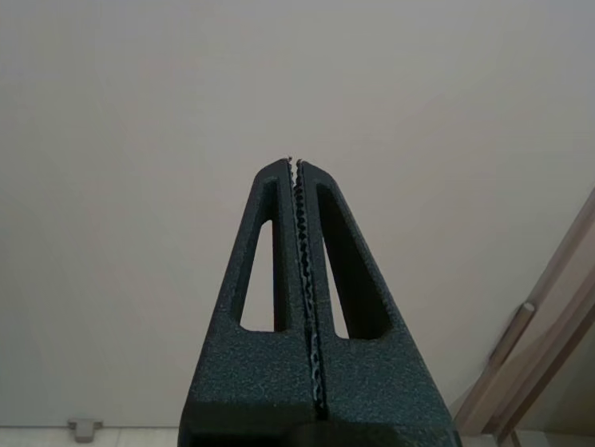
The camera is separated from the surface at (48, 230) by 21.4 in.
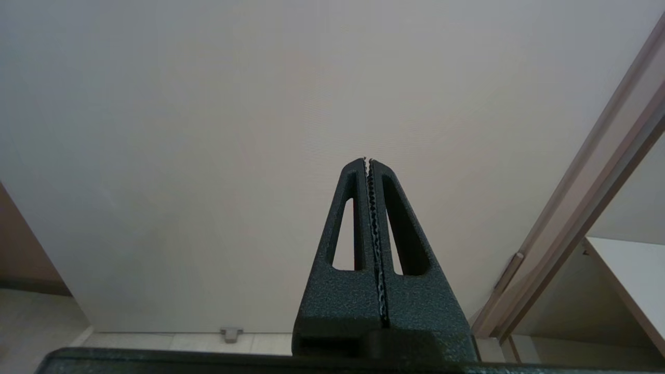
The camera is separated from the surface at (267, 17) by 15.8 in.
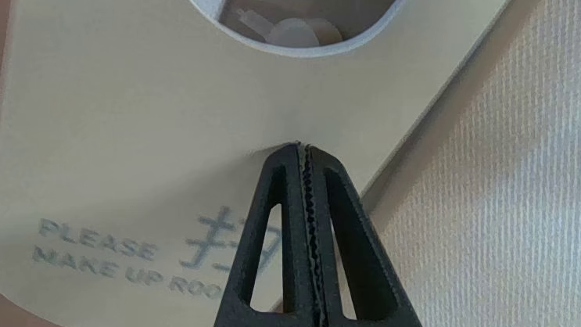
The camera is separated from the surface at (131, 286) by 5.5 in.
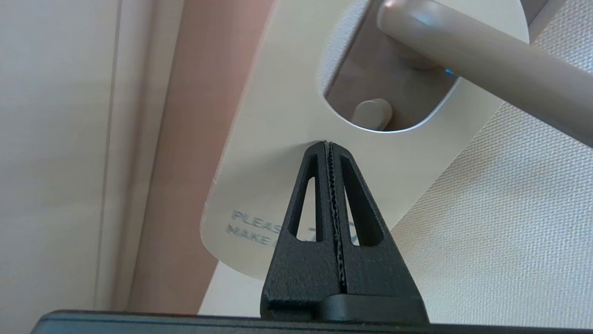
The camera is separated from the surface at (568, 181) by 4.9 in.
